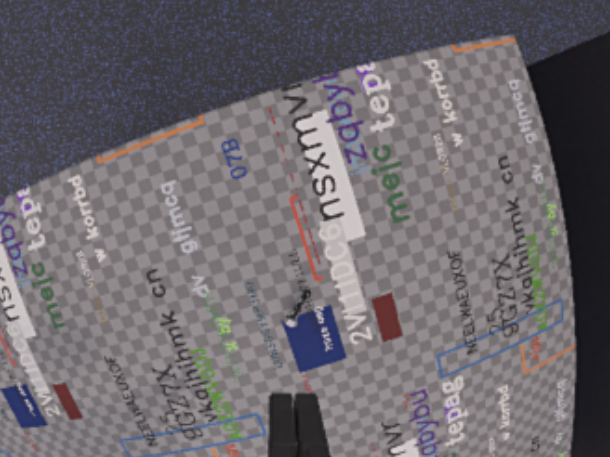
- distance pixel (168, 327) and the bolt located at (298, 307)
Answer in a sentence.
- The actual distance between pixel (168, 327) and the bolt located at (298, 307) is close to 100 mm.
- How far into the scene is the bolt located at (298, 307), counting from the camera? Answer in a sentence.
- The photo places the bolt located at (298, 307) at a depth of 278 mm.
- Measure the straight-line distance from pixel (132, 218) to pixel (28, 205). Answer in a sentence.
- Pixel (132, 218) and pixel (28, 205) sit about 95 mm from each other.
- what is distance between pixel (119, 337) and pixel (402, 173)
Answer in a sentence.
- Pixel (402, 173) lies at a distance from pixel (119, 337) of about 249 mm.
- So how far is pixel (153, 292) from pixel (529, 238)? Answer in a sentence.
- The segment joining pixel (153, 292) and pixel (529, 238) has a length of 303 mm.
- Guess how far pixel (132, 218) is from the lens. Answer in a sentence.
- The camera sees pixel (132, 218) at a depth of 269 mm.
